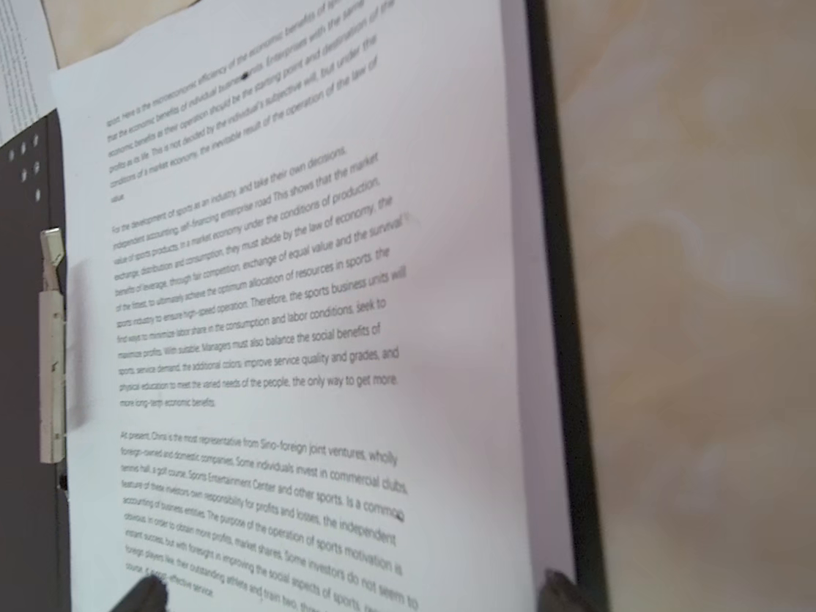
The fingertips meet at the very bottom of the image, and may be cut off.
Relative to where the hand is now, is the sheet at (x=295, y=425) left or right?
Left
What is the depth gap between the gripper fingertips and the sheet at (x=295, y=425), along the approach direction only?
6.8 centimeters
